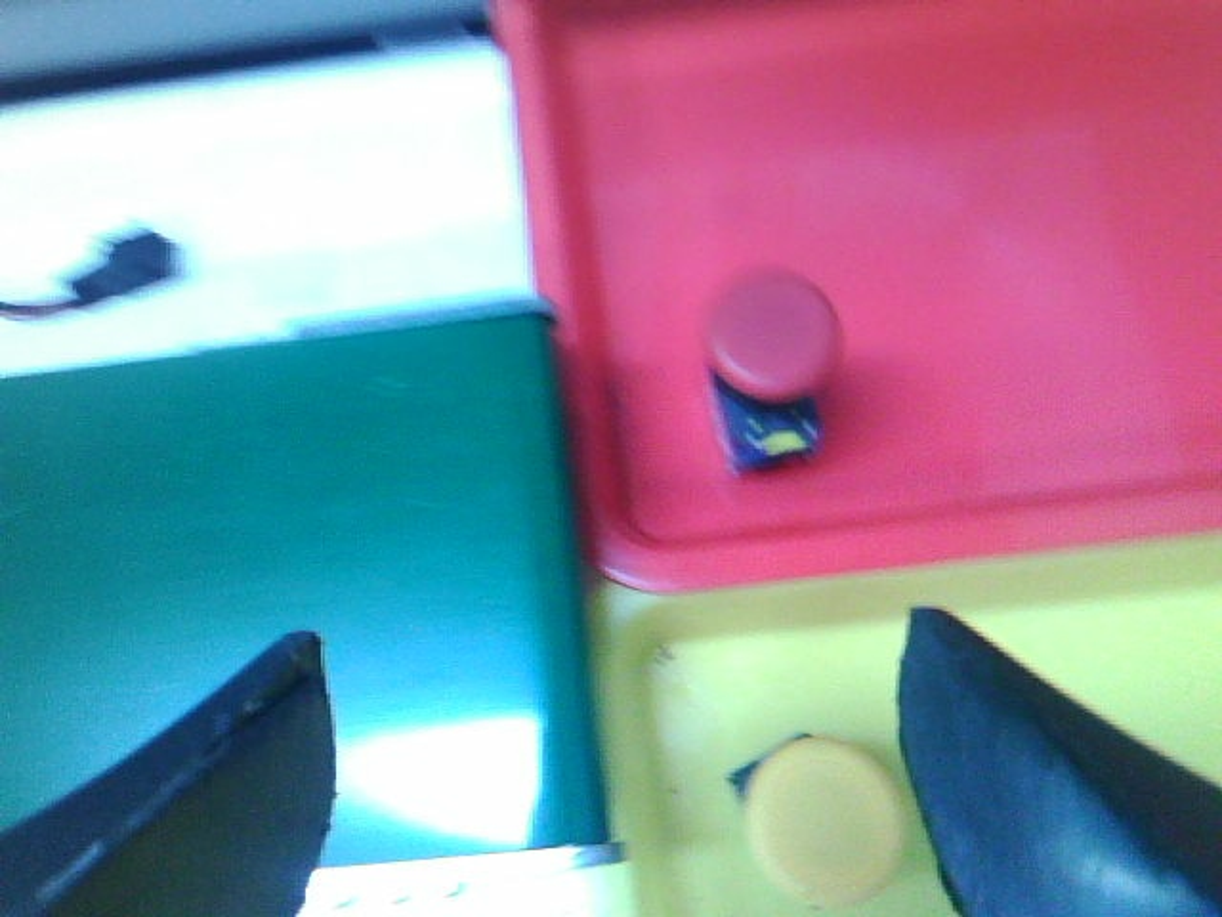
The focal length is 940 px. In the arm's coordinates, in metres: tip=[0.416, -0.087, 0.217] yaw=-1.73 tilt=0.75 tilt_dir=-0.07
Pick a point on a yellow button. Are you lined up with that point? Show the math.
Yellow button: pixel (825, 812)
Going straight down, the gripper lands at: (684, 770)
Gap right in the picture ≈ 0.036 m
Gap up in the picture ≈ -0.014 m
Picture right, in the arm's axes = (cos(yaw), sin(yaw)) = (cos(-1.73), sin(-1.73)) = (-0.159, -0.987)
Picture up, in the arm's axes = (-sin(yaw), cos(yaw)) = (0.987, -0.159)
Move = gap right · picture right + gap up · picture up = 0.036 · (-0.159, -0.987) + (-0.014) · (0.987, -0.159) = (-0.020, -0.033) m
Target = tip + move = (0.416, -0.087) + (-0.020, -0.033) = (0.396, -0.120) m
Length of the move = √((-0.020)² + (-0.033)²) = 0.039 m
Lined up (within 0.02 m)? 0.039 ≥ 0.02, so no
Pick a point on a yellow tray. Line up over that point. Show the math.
Yellow tray: pixel (711, 677)
Going straight down, the gripper lands at: (684, 770)
Gap right in the picture ≈ 0.011 m
Gap up in the picture ≈ 0.029 m
Picture right, in the arm's axes = (cos(yaw), sin(yaw)) = (cos(-1.73), sin(-1.73)) = (-0.159, -0.987)
Picture up, in the arm's axes = (-sin(yaw), cos(yaw)) = (0.987, -0.159)
Move = gap right · picture right + gap up · picture up = 0.011 · (-0.159, -0.987) + 0.029 · (0.987, -0.159) = (0.027, -0.015) m
Target = tip + move = (0.416, -0.087) + (0.027, -0.015) = (0.443, -0.102) m
Length of the move = √(0.027² + (-0.015)²) = 0.031 m
Lined up already (within 0.02 m)? 0.031 ≥ 0.02, so no
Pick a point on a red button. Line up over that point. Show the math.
Red button: pixel (774, 329)
Going straight down, the gripper lands at: (684, 770)
Gap right in the picture ≈ 0.034 m
Gap up in the picture ≈ 0.113 m
Picture right, in the arm's axes = (cos(yaw), sin(yaw)) = (cos(-1.73), sin(-1.73)) = (-0.159, -0.987)
Picture up, in the arm's axes = (-sin(yaw), cos(yaw)) = (0.987, -0.159)
Move = gap right · picture right + gap up · picture up = 0.034 · (-0.159, -0.987) + 0.113 · (0.987, -0.159) = (0.106, -0.052) m
Target = tip + move = (0.416, -0.087) + (0.106, -0.052) = (0.522, -0.139) m
Length of the move = √(0.106² + (-0.052)²) = 0.118 m
Lined up already (within 0.02 m)? 0.118 ≥ 0.02, so no
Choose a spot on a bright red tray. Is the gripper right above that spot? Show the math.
Bright red tray: pixel (990, 172)
Going straight down, the gripper lands at: (684, 770)
Gap right in the picture ≈ 0.130 m
Gap up in the picture ≈ 0.215 m
Picture right, in the arm's axes = (cos(yaw), sin(yaw)) = (cos(-1.73), sin(-1.73)) = (-0.159, -0.987)
Picture up, in the arm's axes = (-sin(yaw), cos(yaw)) = (0.987, -0.159)
Move = gap right · picture right + gap up · picture up = 0.130 · (-0.159, -0.987) + 0.215 · (0.987, -0.159) = (0.192, -0.162) m
Target = tip + move = (0.416, -0.087) + (0.192, -0.162) = (0.608, -0.249) m
Length of the move = √(0.192² + (-0.162)²) = 0.251 m
Lined up (within 0.02 m)? 0.251 ≥ 0.02, so no
